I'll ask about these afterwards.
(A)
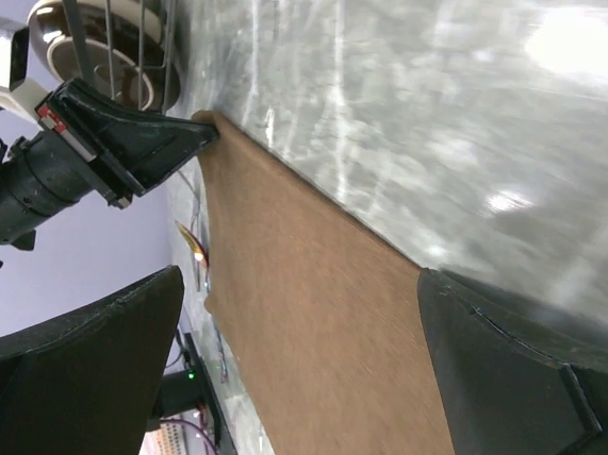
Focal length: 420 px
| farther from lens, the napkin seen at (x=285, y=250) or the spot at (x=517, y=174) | the napkin seen at (x=285, y=250) |
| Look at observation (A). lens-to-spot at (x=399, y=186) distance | 160 millimetres |
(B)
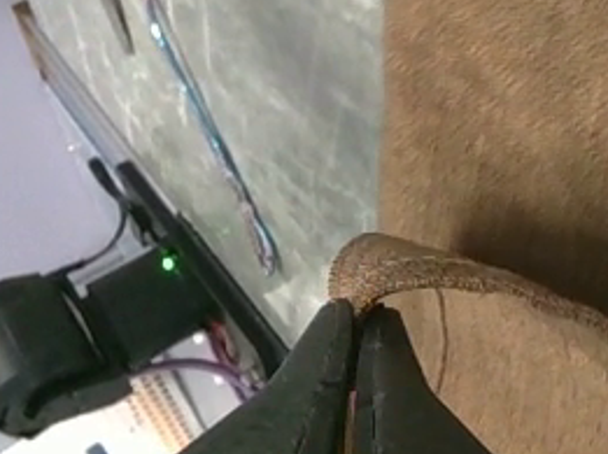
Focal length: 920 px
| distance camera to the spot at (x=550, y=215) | 159 millimetres |
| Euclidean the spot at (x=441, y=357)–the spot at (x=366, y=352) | 111 millimetres |
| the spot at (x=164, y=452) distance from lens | 1144 millimetres |
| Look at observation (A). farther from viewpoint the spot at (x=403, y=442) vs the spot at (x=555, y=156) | the spot at (x=403, y=442) |
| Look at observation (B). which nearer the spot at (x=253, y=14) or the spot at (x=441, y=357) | the spot at (x=441, y=357) |
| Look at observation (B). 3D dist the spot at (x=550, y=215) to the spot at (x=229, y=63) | 203 millimetres |
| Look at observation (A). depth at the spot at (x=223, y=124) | 351 millimetres |
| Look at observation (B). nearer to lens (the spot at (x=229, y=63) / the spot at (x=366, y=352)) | the spot at (x=366, y=352) |
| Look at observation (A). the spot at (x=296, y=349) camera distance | 281 millimetres |
